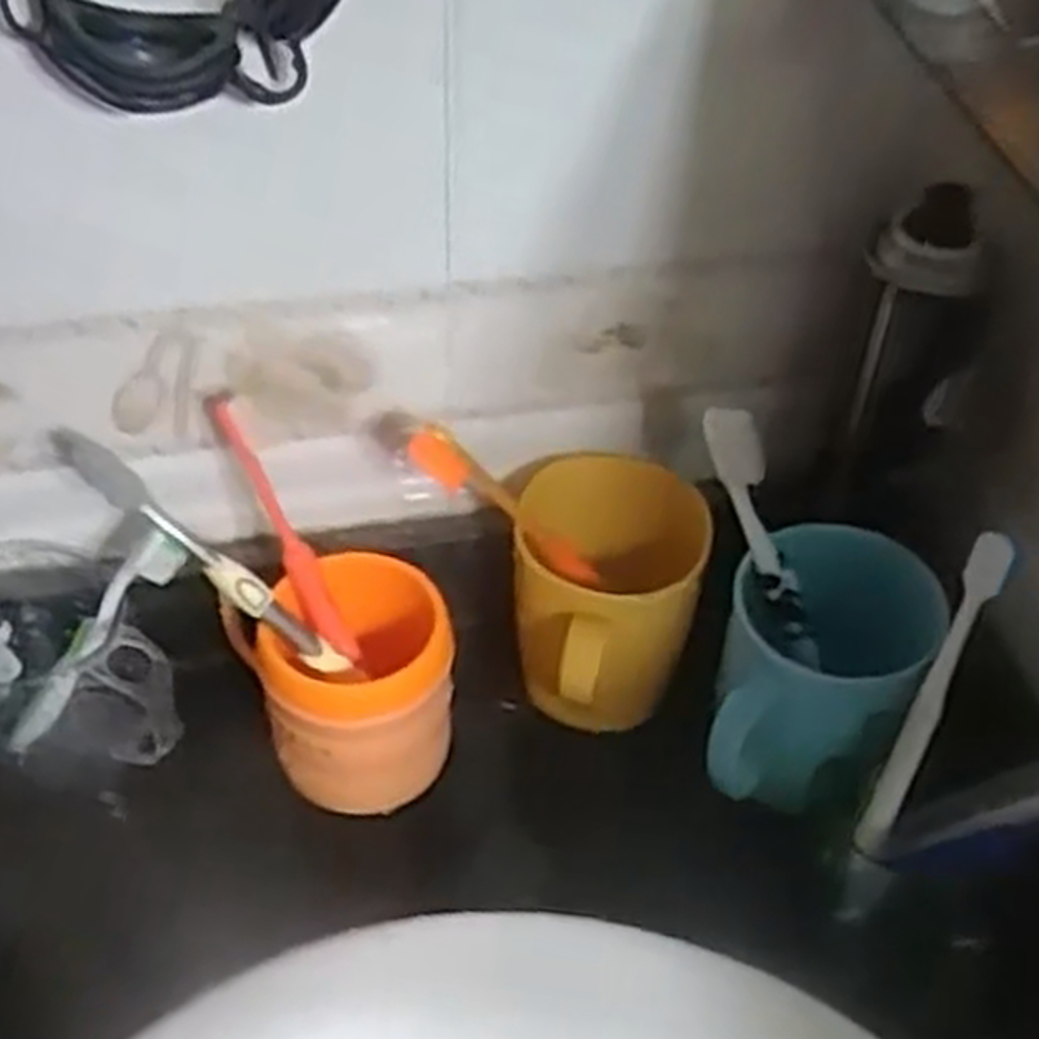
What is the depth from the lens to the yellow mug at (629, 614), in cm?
58.4
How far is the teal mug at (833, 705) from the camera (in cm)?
54.6
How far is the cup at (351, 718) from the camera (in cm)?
56.5
